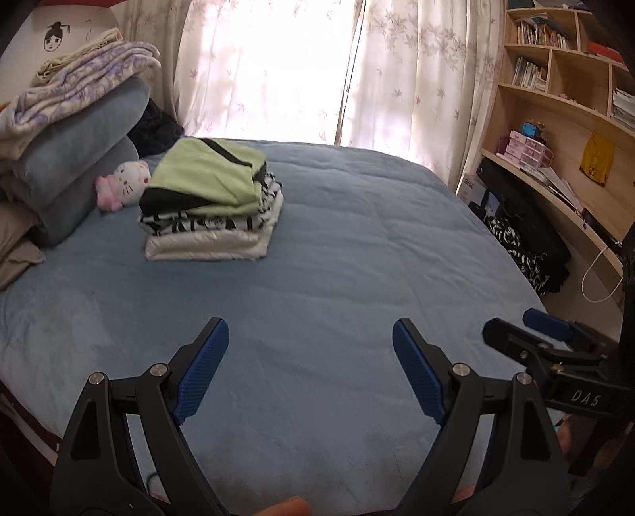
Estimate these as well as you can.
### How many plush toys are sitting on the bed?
One

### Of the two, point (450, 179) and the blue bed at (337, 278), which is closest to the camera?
The blue bed at (337, 278).

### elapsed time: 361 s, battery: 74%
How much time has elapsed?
361 s

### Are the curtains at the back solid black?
No, they are pale

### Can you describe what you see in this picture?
A bedroom with a blue-grey bed holding folded fabrics and a plush toy, with pale curtains behind it, wooden shelves on the right and black grippers with blue pads in front.

